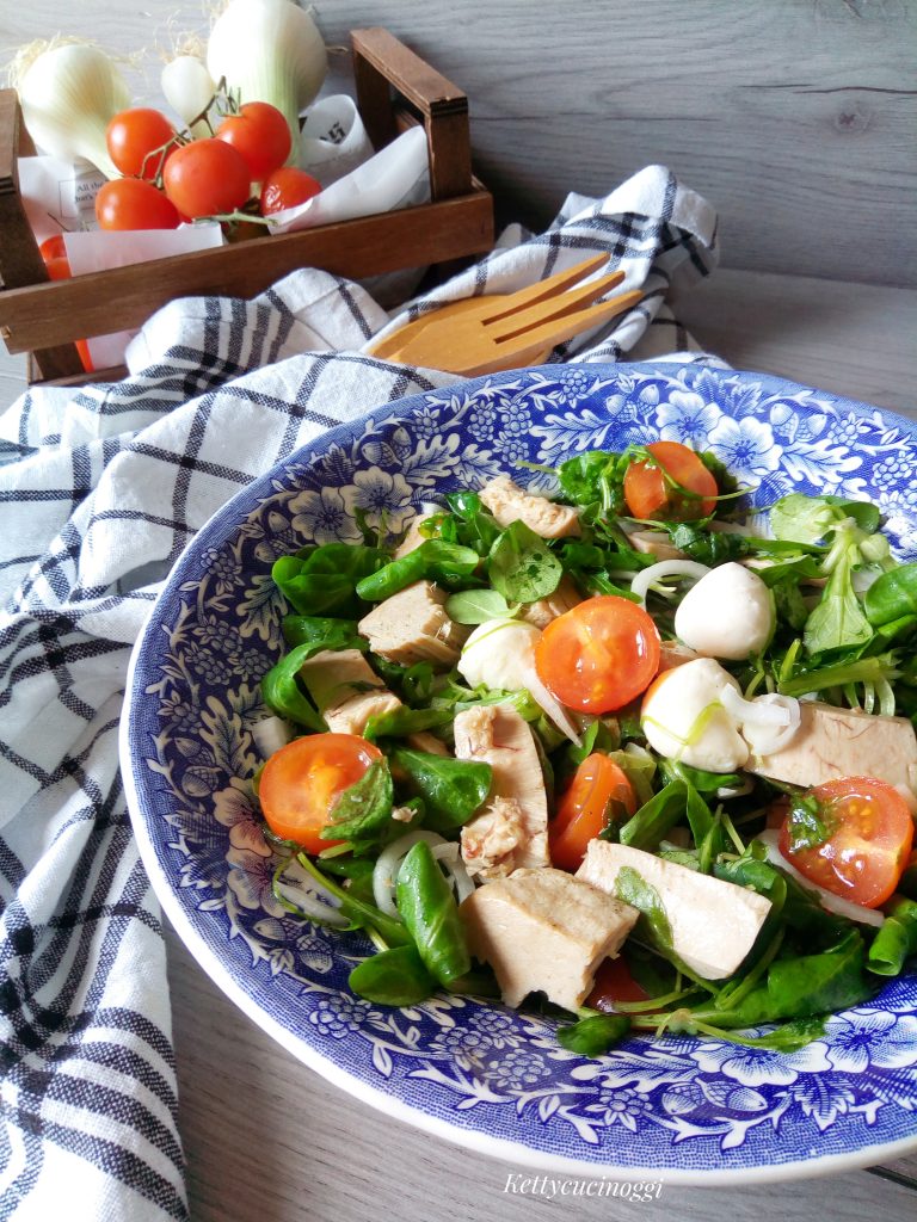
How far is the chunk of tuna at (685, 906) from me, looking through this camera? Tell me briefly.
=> Looks like 32.5 cm.
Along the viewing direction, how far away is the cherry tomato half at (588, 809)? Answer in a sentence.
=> It's roughly 35.3 cm from the lens.
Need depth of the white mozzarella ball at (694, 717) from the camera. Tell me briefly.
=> Roughly 35.2 cm from the viewpoint.
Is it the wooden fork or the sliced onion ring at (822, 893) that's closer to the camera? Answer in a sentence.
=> The sliced onion ring is the nearer one.
